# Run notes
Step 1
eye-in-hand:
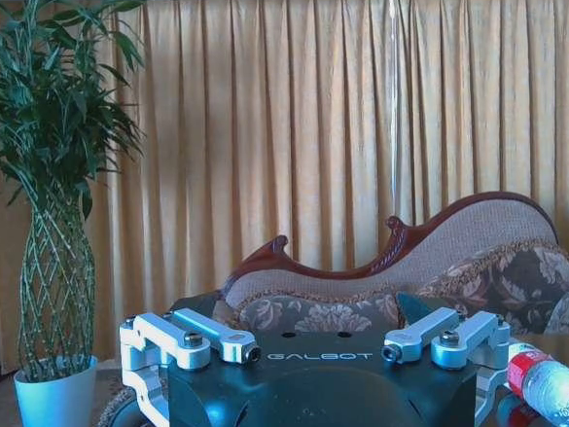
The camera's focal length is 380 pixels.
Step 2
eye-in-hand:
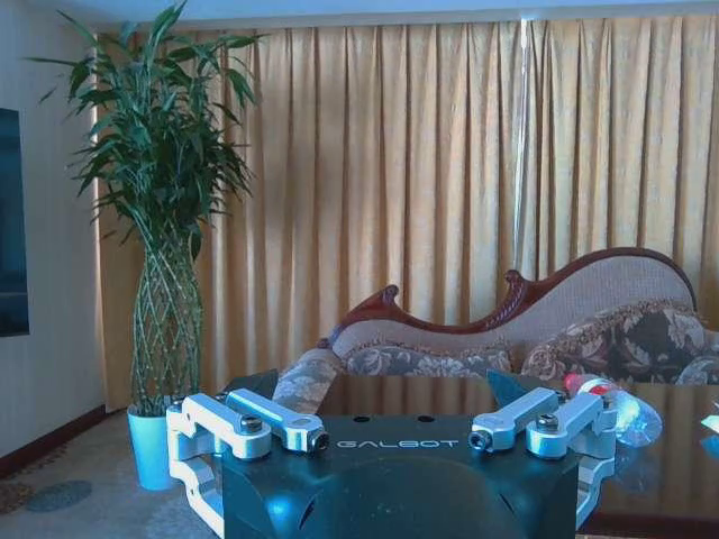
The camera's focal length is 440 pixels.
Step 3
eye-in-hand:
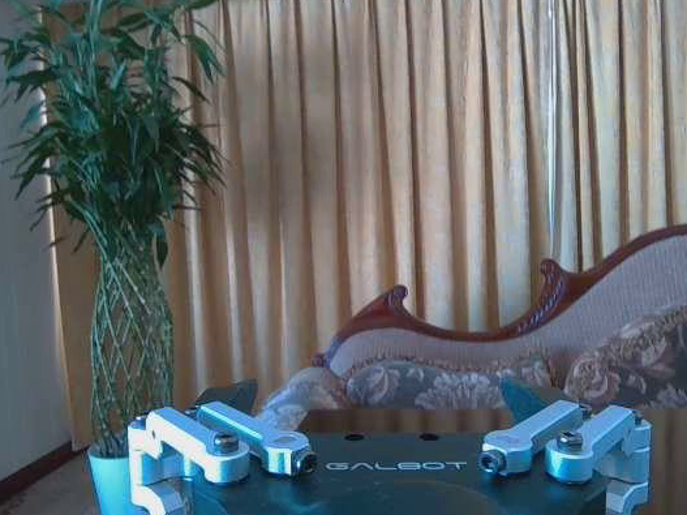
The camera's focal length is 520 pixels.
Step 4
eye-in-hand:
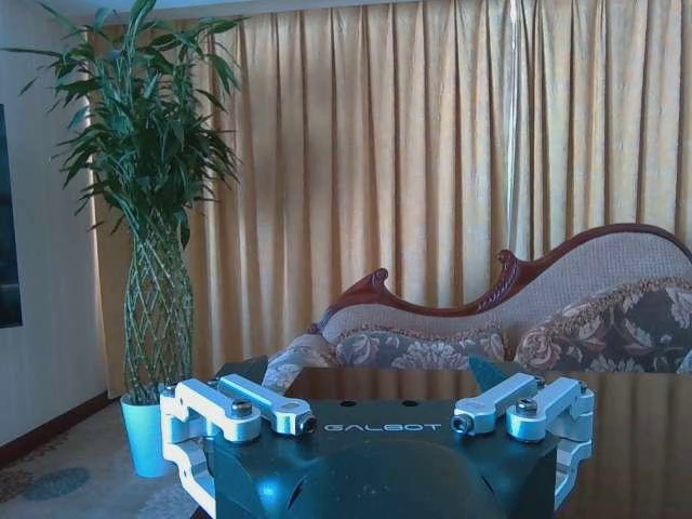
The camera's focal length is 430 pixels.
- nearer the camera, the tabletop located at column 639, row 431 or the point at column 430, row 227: The tabletop located at column 639, row 431.
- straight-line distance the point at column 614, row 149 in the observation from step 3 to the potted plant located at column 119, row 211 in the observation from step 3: 2.2 m.
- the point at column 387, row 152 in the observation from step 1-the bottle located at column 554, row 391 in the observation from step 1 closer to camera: The bottle located at column 554, row 391 in the observation from step 1.
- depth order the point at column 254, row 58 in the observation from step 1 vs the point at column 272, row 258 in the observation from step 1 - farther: The point at column 254, row 58 in the observation from step 1.
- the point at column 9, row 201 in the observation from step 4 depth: 1.8 m.
